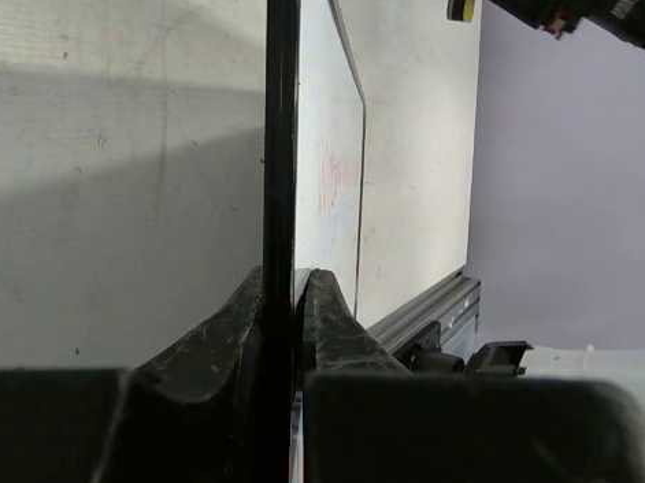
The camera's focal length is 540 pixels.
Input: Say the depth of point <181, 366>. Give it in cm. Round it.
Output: 8 centimetres
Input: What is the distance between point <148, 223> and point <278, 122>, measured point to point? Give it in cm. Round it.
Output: 23 centimetres
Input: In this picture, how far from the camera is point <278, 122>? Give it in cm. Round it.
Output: 10 centimetres
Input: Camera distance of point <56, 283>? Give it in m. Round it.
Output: 0.26 metres
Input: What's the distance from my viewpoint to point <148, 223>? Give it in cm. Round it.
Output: 31 centimetres
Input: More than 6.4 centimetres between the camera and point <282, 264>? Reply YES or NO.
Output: YES
